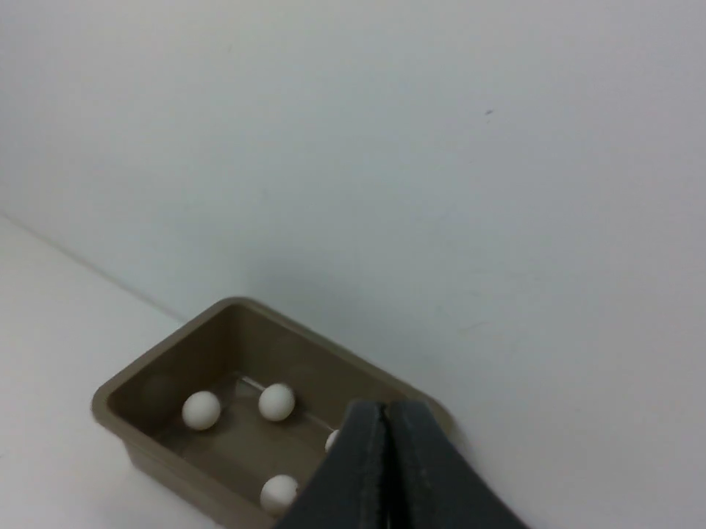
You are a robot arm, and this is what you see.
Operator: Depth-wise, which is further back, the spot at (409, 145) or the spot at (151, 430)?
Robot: spot at (151, 430)
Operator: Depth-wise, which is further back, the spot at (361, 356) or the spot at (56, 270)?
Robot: spot at (56, 270)
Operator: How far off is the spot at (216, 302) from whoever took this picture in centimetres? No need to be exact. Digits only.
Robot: 84
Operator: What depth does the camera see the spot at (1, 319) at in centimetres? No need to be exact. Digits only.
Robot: 83
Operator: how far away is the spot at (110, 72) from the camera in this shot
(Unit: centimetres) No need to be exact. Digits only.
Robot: 74
